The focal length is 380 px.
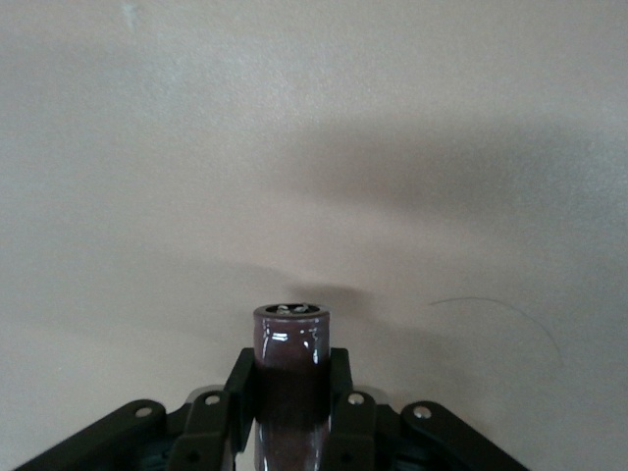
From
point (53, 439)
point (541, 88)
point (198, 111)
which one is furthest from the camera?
point (53, 439)

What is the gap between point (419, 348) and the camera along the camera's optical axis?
17.7 cm

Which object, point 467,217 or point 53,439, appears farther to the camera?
point 53,439

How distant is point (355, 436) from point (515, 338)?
0.109m

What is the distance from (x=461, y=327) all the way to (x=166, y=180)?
150 mm

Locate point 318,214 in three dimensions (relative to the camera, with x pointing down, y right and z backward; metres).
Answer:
(-0.011, 0.001, -0.168)

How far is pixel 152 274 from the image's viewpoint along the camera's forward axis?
0.188m

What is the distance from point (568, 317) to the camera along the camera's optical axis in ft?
0.532

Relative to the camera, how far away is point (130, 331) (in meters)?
0.200

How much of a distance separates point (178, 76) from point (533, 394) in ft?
0.700

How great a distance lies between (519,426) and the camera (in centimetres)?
17.9

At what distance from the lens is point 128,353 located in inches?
8.02

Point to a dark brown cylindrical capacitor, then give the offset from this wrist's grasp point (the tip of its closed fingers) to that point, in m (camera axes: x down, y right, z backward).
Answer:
[291, 343], offset (-0.025, 0.001, 0.029)

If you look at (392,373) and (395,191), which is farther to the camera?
(392,373)

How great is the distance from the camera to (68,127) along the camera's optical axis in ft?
0.575

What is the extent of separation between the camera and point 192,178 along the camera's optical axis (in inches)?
6.78

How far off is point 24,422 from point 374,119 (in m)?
0.268

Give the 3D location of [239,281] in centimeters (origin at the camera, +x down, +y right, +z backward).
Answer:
(2.0, -3.7, -18.2)
